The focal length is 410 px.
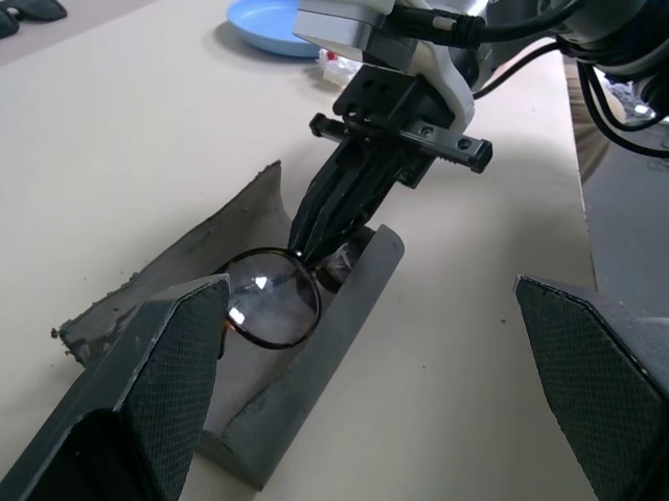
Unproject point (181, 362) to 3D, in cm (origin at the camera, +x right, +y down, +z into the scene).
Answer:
(-2.7, 1.9, 7.3)

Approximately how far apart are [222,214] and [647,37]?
26.1 cm

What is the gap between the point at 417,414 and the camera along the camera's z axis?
20.2 centimetres

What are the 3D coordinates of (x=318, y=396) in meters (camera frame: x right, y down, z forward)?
(-0.009, 0.070, 0.203)

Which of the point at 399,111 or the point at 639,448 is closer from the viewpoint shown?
the point at 639,448

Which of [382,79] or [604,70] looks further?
[604,70]

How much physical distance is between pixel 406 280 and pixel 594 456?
0.626 ft

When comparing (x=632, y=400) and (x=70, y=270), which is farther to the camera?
(x=70, y=270)

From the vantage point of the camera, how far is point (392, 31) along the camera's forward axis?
16.2 centimetres

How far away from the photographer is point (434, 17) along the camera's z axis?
15.2 centimetres

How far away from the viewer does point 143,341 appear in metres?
0.065

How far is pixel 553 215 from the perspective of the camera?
0.321 meters

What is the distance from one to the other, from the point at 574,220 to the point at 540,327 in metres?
0.270

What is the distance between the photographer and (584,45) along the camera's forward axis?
24.5 centimetres

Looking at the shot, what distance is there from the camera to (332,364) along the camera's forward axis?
212 millimetres

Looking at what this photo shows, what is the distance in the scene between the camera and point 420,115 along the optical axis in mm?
199

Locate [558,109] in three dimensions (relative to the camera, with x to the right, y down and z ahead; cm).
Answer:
(24.6, -16.0, 45.2)

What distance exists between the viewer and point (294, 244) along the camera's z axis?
0.216m

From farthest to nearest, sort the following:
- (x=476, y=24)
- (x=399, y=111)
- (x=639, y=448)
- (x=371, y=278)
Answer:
1. (x=371, y=278)
2. (x=399, y=111)
3. (x=476, y=24)
4. (x=639, y=448)

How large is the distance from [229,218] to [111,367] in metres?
0.175

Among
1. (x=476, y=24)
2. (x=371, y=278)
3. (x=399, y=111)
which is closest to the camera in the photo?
(x=476, y=24)

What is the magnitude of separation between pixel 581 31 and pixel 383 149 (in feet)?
0.462

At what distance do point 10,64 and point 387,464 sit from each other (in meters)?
0.546
